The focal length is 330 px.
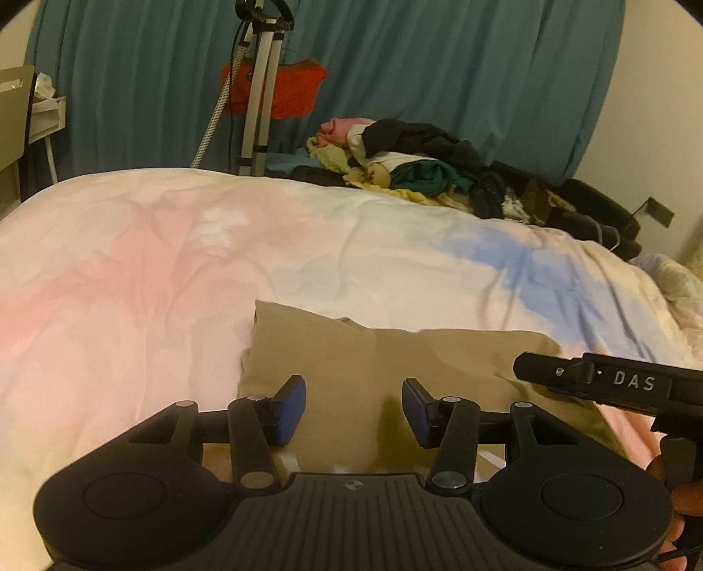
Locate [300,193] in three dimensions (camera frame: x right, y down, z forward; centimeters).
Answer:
(-6.8, -14.6, 41.3)

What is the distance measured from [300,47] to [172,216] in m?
1.204

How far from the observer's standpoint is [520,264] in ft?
1.257

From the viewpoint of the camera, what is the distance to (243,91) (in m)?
0.774

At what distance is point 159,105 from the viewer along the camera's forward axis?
1.024 m

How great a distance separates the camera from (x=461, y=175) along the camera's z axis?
106.8 cm

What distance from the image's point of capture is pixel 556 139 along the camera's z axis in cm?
140.4

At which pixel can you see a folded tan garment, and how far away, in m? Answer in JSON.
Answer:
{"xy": [351, 351], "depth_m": 0.194}

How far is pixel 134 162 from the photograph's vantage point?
3.754 ft

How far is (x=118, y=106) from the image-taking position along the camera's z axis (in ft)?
3.161

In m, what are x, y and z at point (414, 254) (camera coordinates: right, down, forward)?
(0.069, -0.055, 0.353)

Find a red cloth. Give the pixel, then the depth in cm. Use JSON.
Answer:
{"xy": [281, 92], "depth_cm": 87.1}

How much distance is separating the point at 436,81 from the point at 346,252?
1336 millimetres

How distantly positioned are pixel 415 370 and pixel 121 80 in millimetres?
1606

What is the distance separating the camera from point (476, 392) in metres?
0.187

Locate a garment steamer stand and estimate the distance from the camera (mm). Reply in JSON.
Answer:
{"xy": [259, 88], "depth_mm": 717}

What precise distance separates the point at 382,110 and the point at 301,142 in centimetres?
39.3

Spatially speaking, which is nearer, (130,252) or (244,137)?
(130,252)

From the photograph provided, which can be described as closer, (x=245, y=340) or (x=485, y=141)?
(x=245, y=340)

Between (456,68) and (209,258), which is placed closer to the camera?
(209,258)
